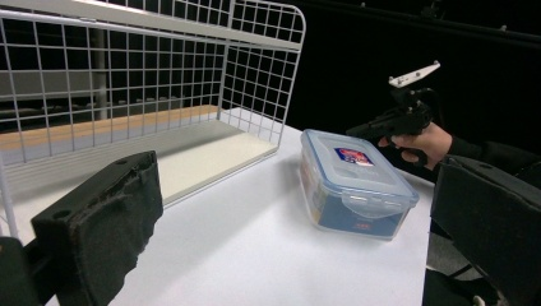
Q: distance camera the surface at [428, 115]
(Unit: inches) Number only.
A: 17.8
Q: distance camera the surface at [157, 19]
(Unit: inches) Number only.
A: 8.7
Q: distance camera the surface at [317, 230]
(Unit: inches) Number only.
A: 13.4
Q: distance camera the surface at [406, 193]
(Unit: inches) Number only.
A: 12.6
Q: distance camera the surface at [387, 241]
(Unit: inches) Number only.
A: 13.5
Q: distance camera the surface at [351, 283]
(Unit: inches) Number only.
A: 10.6
